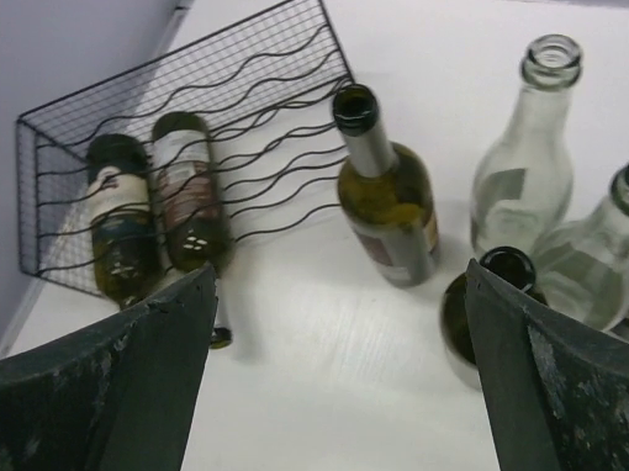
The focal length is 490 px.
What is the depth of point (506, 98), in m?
0.597
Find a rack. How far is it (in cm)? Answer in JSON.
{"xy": [262, 75], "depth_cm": 68.9}
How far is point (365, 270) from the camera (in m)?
0.546
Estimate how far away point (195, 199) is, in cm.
53.0
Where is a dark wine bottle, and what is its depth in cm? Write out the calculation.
Location: (127, 264)
Endpoints: (90, 224), (152, 216)
Apparent span = sqrt((152 - 90)**2 + (224 - 216)**2) = 63 px
Actual span ~ 6.8 cm
Depth = focal length * actual span / apparent span = 490 * 6.8 / 63 = 52.9 cm
